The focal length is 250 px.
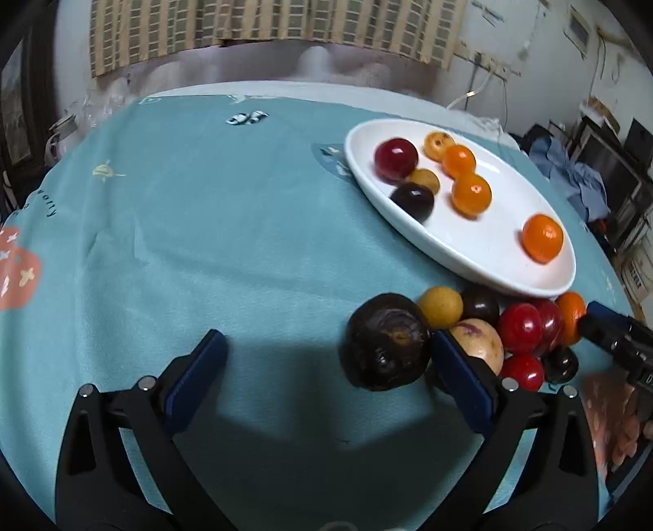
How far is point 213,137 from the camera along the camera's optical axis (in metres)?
0.233

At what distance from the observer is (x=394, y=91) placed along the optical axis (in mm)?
835

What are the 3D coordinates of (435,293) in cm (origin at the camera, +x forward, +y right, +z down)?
(12.2, 5.7, 1.8)

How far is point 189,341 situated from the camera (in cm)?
10.7

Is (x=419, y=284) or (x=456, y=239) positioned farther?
(x=456, y=239)

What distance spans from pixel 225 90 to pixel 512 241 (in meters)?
0.518

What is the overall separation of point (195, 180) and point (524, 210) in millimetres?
351

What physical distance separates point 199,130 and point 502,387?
0.339m

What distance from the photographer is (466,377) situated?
2.90 inches

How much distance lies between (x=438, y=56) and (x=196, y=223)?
37.99 inches

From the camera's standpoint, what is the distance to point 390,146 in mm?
186

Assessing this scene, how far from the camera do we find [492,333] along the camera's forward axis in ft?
0.336

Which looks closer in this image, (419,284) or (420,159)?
(419,284)

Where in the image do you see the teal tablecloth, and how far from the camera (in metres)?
(204, 229), 0.153 metres

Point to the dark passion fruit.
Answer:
[386,341]

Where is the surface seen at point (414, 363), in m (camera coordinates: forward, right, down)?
(0.097, 0.038, 0.045)

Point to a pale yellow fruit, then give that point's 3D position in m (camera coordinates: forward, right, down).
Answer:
[480, 343], at (0.098, 0.073, 0.040)

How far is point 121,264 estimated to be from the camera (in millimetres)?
120

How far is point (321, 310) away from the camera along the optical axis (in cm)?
13.0

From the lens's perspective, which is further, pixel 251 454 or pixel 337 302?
pixel 337 302
